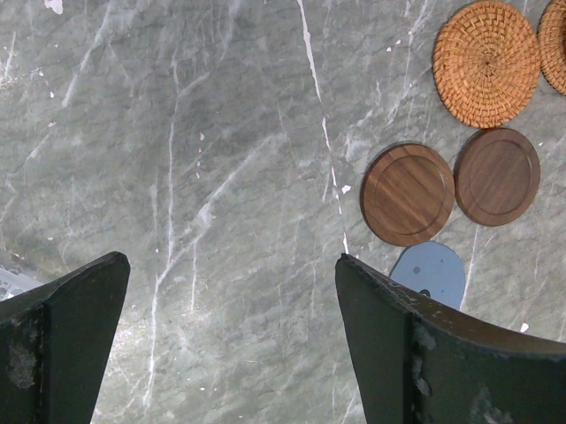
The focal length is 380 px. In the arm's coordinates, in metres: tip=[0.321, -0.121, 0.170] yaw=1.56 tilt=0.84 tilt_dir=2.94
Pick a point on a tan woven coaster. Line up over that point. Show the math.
Tan woven coaster: pixel (486, 50)
Where the gripper would land: (196, 221)
Gap right in the image ~ 0.254 m
Gap up in the image ~ 0.151 m
Image right, in the arm's axes = (cos(yaw), sin(yaw)) = (cos(1.56), sin(1.56)) = (0.011, 1.000)
Image up, in the arm's axes = (-sin(yaw), cos(yaw)) = (-1.000, 0.011)
Move = gap right * image right + gap up * image up = 0.254 * (0.011, 1.000) + 0.151 * (-1.000, 0.011) = (-0.148, 0.256) m
New position = tip + move = (0.321, -0.121) + (-0.148, 0.256) = (0.173, 0.135) m
Distance to move = sqrt((-0.148)**2 + 0.256**2) = 0.296 m
Lined up before moving (within 0.02 m)? 0.296 >= 0.02, so no
